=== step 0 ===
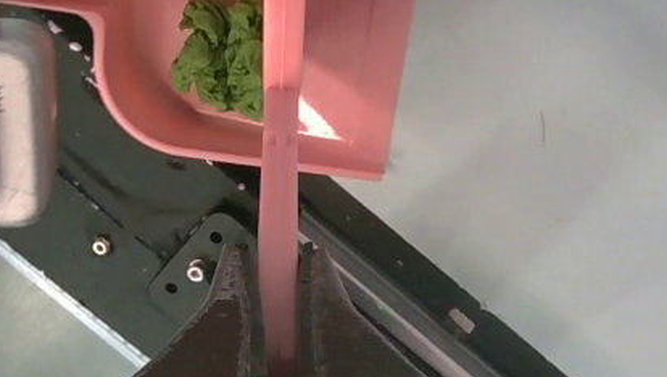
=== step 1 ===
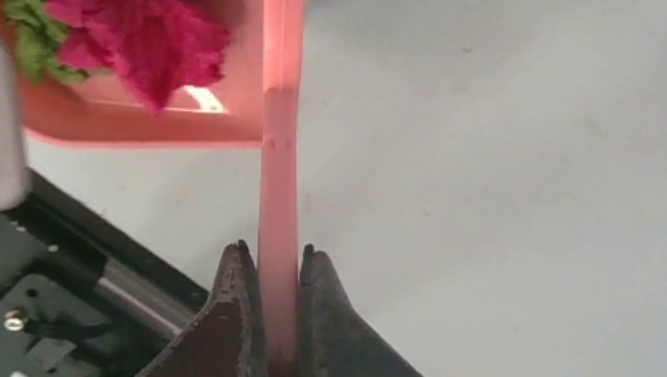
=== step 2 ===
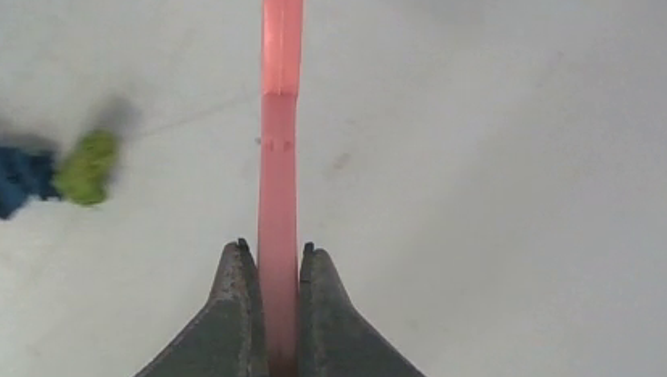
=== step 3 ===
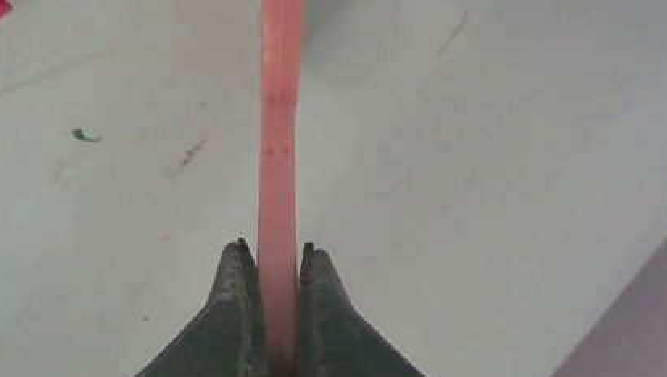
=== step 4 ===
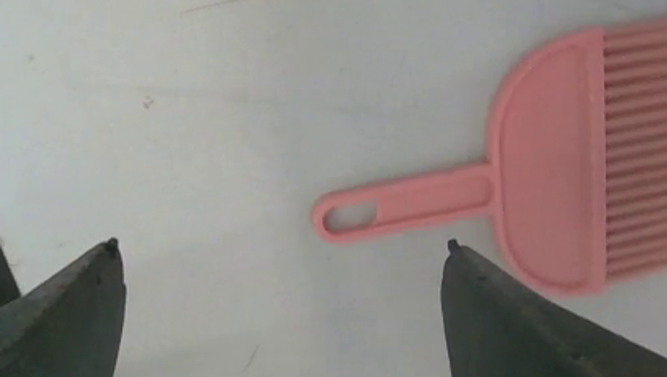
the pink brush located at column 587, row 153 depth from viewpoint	31.7cm
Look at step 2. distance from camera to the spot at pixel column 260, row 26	37.9cm
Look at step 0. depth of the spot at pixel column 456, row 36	28.6cm
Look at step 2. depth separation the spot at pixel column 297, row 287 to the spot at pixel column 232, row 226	29.3cm
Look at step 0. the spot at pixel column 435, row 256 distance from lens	32.5cm
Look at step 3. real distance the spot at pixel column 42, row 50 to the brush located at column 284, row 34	13.8cm
